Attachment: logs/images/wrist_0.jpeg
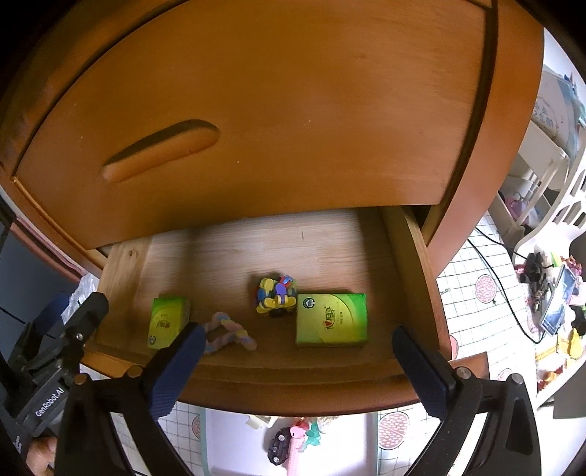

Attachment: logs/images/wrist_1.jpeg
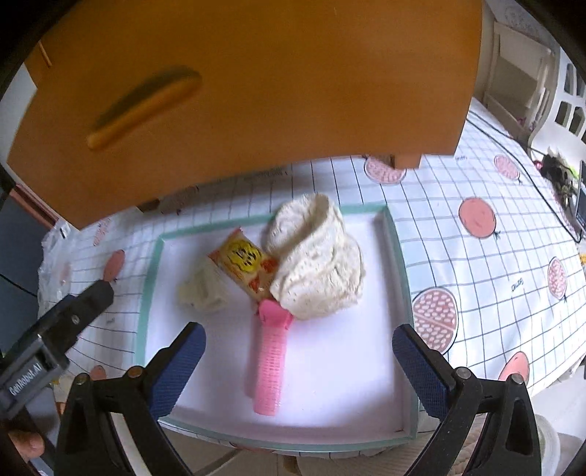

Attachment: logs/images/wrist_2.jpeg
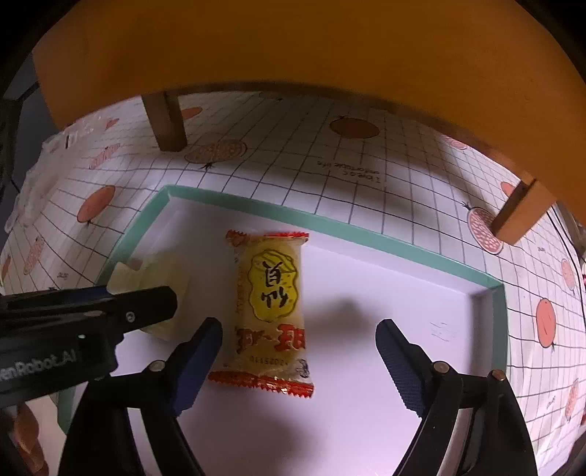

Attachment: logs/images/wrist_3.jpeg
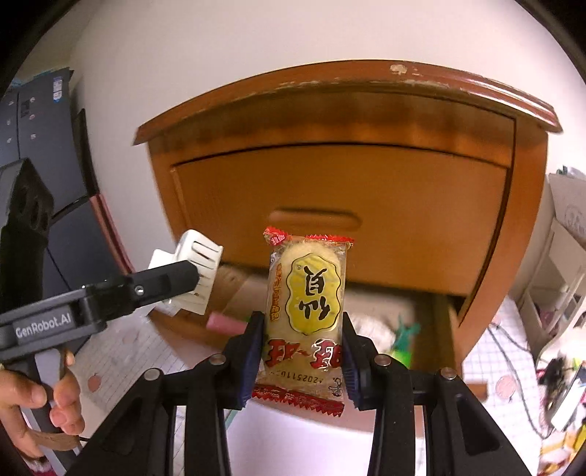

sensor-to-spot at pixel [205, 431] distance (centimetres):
4
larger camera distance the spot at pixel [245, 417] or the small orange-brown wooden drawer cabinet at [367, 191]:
spot at pixel [245, 417]
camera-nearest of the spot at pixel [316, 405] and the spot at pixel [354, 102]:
spot at pixel [316, 405]
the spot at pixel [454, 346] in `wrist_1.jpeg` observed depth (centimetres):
16
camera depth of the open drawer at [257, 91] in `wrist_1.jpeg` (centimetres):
9
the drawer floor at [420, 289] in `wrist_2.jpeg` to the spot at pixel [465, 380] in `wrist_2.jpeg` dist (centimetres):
10
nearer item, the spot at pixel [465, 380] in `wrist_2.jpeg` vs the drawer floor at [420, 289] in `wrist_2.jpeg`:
spot at pixel [465, 380] in `wrist_2.jpeg`
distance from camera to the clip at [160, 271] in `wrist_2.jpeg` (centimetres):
13
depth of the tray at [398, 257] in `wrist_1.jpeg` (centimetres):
20
